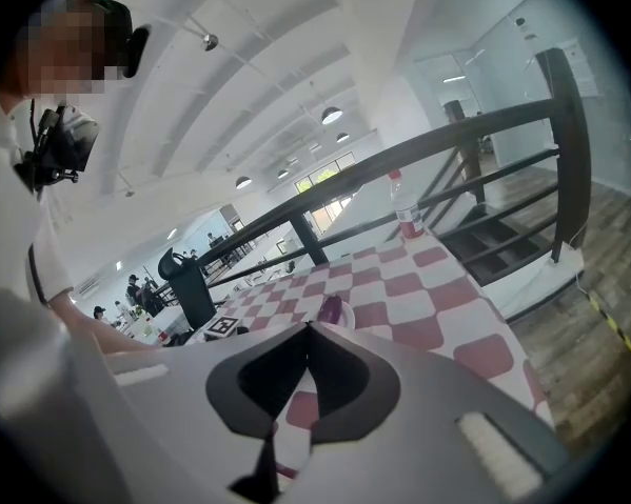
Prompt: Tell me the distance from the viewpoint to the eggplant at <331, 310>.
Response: 0.35 m

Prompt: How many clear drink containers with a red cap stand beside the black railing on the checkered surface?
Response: one

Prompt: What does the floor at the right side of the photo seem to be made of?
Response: wood planks

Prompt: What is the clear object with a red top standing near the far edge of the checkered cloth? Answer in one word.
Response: bottle

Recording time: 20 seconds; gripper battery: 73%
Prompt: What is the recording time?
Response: 20 seconds

